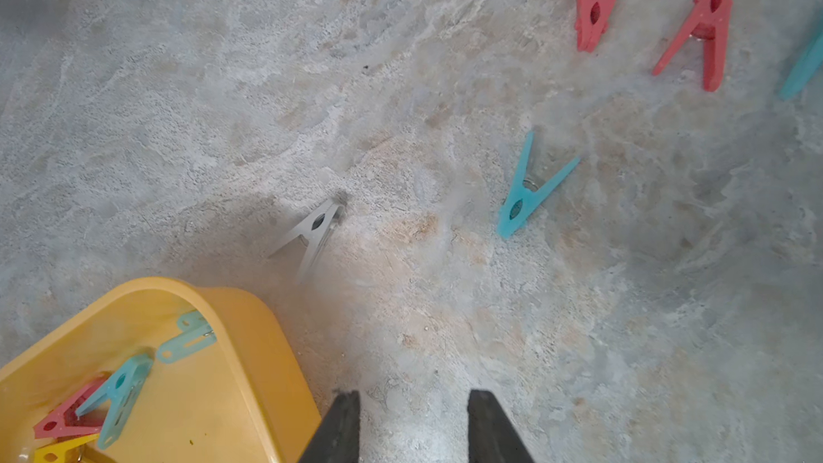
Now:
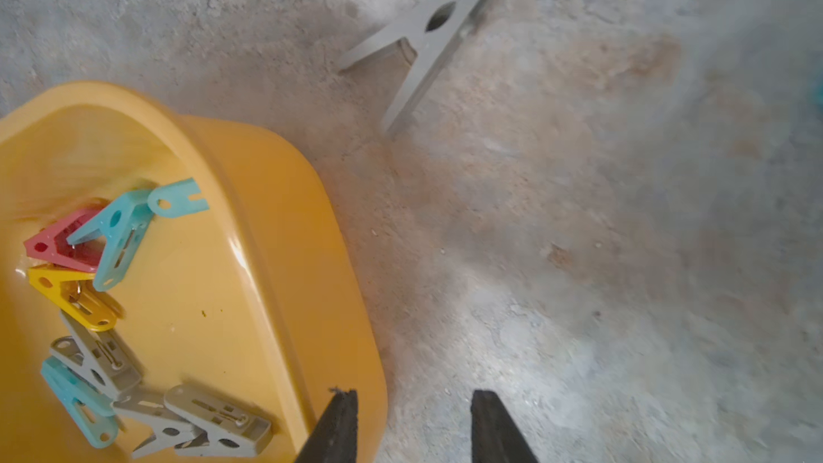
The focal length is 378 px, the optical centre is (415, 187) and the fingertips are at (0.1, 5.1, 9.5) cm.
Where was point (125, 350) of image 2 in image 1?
out of view
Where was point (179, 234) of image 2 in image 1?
[174, 378]
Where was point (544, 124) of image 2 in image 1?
[384, 265]
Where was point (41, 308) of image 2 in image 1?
out of view
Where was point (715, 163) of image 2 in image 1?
[468, 270]
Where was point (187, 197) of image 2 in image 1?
[184, 344]
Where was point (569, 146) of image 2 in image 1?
[399, 275]
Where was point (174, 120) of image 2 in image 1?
[193, 289]
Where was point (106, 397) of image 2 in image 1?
out of view
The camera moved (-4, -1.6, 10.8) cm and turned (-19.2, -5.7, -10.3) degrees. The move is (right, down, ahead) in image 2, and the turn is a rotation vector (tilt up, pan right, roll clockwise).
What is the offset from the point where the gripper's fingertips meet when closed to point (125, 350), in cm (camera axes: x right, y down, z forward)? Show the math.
Match in image 1: out of view, so can't triangulate
Estimated depth ≈ 19.9 cm
Right of the camera ≈ -15.3 cm
Down from the camera ≈ 8.0 cm
Offset = (right, down, depth) − fingertips = (-15.3, 8.0, 19.9) − (0.1, 5.1, 9.5) = (-15.4, 2.9, 10.4) cm
Is that point where the fingertips would close? no
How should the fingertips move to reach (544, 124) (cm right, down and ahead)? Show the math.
Match in image 1: (384, 265)
Lens distortion: small
Without the rotation = (384, 265) rotated by (19.2, 5.7, 10.3) degrees = (420, 134)
Parallax in x = 420 − 544 = -124 px
Pixels from centre = 420 − 415 = 5 px
Depth = (focal length × move right − pixels from centre × move ahead) / parallax = (378 × (-4) − 5 × 10.8) / (-124) = (-1512 − 54) / (-124) = -1566 / (-124) = 12.6 cm
Right of the camera = (x − centre x) × depth / focal length = (544 − 415) × 12.6 / 378 = 4.3 cm
Down from the camera = (y − centre y) × depth / focal length = (124 − 187) × 12.6 / 378 = -2.1 cm
Offset = (right, down, depth) − fingertips = (4.3, -2.1, 12.6) − (0.1, 5.1, 9.5) = (4.2, -7.2, 3.1) cm
Is that point where the fingertips would close? no
